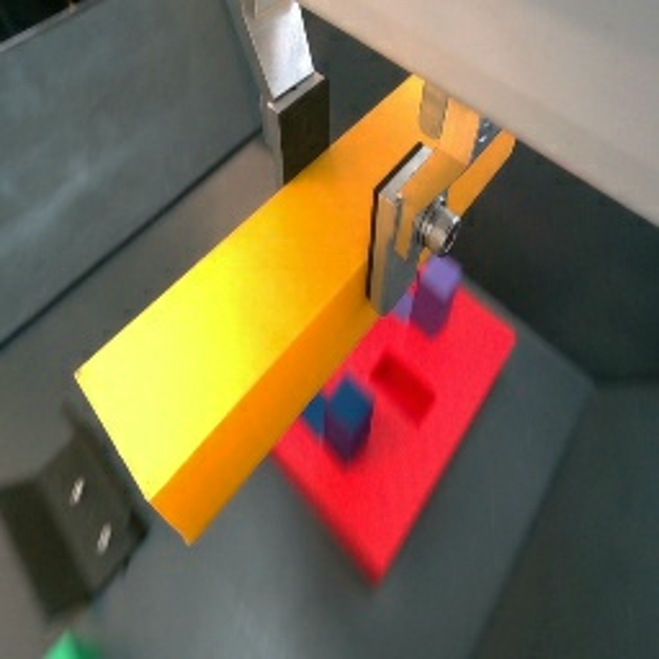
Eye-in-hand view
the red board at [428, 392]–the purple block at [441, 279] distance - 8.5 centimetres
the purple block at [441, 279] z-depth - 37.3 centimetres
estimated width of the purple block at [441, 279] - 3.0 centimetres
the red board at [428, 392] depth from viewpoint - 39.6 centimetres
